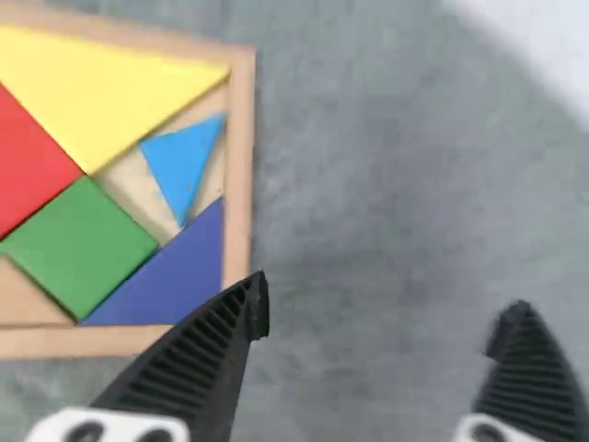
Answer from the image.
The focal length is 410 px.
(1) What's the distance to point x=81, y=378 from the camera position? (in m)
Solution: Estimated at 0.157m.
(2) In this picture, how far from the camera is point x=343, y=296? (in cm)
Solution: I'd estimate 19.7cm.
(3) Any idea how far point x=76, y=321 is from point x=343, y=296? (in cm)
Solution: It comes to 11.3cm.
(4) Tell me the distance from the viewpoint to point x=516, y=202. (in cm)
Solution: 23.9cm, roughly.
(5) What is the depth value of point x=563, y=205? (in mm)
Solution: 251mm, roughly.
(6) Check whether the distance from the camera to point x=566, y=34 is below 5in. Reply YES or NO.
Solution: NO
